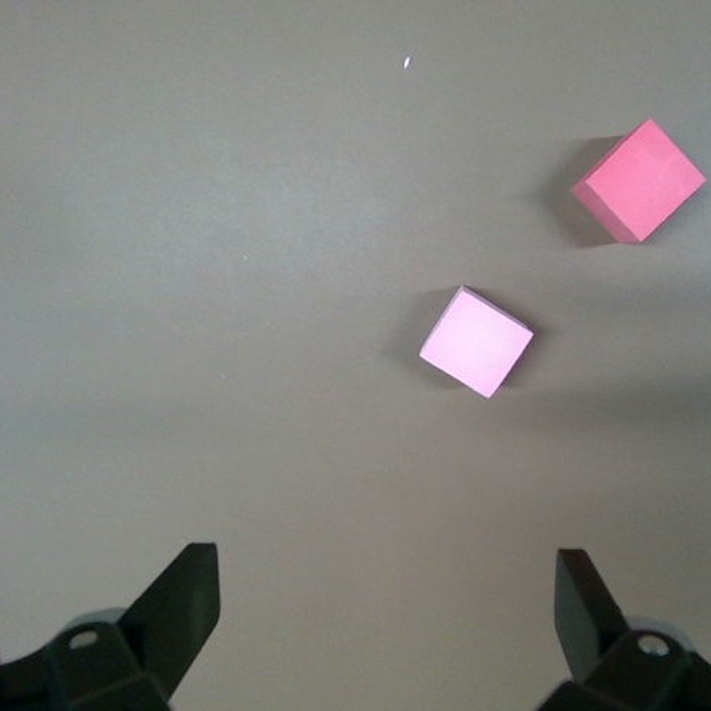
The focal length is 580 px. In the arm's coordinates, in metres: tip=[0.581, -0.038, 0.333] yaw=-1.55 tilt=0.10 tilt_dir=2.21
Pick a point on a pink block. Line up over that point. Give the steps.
Pink block: at (645, 178)
Going straight down, the gripper lands at: (443, 376)
Offset right in the picture ≈ 0.147 m
Offset up in the picture ≈ 0.151 m
Picture right, in the arm's axes = (cos(yaw), sin(yaw)) = (cos(-1.55), sin(-1.55)) = (0.021, -1.000)
Picture up, in the arm's axes = (-sin(yaw), cos(yaw)) = (1.000, 0.021)
Move = offset right × picture right + offset up × picture up = 0.147 × (0.021, -1.000) + 0.151 × (1.000, 0.021) = (0.154, -0.144) m
Goal = tip + move = (0.581, -0.038) + (0.154, -0.144) = (0.735, -0.182) m
Length of the move = √(0.154² + (-0.144)²) = 0.211 m
Already lined up (within 0.02 m)? 0.211 ≥ 0.02, so no
